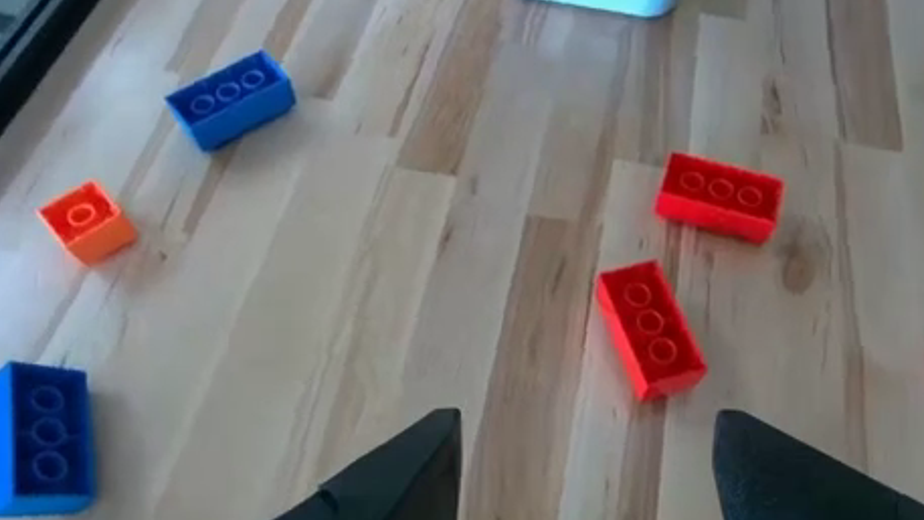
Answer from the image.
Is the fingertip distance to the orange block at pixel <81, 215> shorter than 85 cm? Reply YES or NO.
YES
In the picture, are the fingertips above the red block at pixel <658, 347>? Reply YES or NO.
NO
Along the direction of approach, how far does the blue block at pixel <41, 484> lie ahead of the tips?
About 13.5 cm
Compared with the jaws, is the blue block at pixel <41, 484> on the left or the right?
Left
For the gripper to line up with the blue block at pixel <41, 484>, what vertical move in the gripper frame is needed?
Down: 9.8 cm
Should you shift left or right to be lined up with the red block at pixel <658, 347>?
Right
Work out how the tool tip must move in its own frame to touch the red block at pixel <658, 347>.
Right: 4.7 cm, down: 6.0 cm, forward: 19.7 cm
